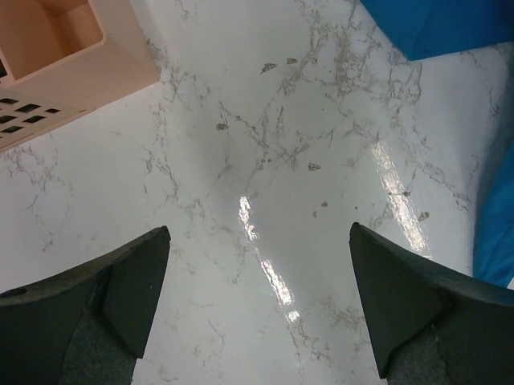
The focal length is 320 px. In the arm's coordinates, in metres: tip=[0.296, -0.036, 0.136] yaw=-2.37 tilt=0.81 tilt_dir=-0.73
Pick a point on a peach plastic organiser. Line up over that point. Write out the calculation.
Peach plastic organiser: pixel (75, 55)
Going straight down, the gripper lands at: (271, 205)
Offset right in the image ≈ -0.109 m
Offset up in the image ≈ 0.098 m
Image right, in the arm's axes = (cos(yaw), sin(yaw)) = (cos(-2.37), sin(-2.37)) = (-0.717, -0.697)
Image up, in the arm's axes = (-sin(yaw), cos(yaw)) = (0.697, -0.717)
Move = offset right × image right + offset up × image up = -0.109 × (-0.717, -0.697) + 0.098 × (0.697, -0.717) = (0.146, 0.006) m
New position = tip + move = (0.296, -0.036) + (0.146, 0.006) = (0.442, -0.030) m
Distance to move = √(0.146² + 0.006²) = 0.146 m
Lined up before moving (within 0.02 m)? 0.146 ≥ 0.02, so no
